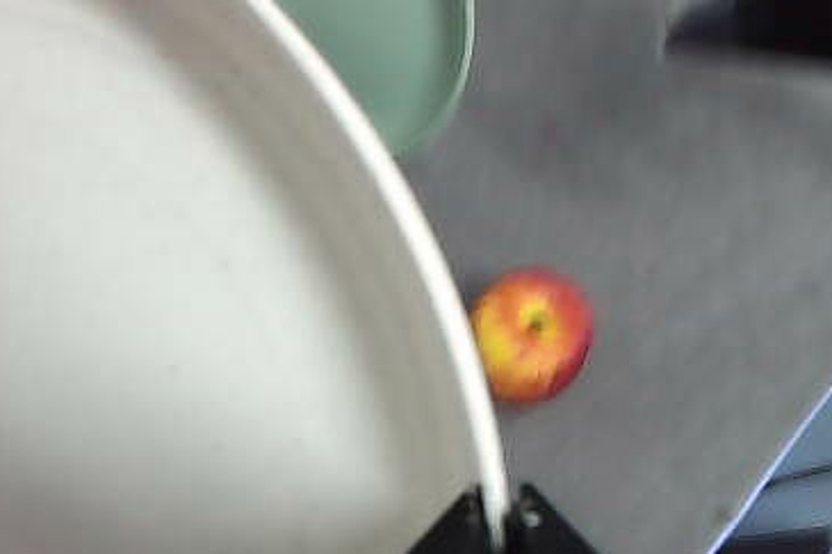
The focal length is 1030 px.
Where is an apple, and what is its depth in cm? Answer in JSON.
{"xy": [532, 320], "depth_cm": 57.7}
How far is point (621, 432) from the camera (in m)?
0.600
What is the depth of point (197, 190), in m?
0.155
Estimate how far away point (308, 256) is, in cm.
15.2
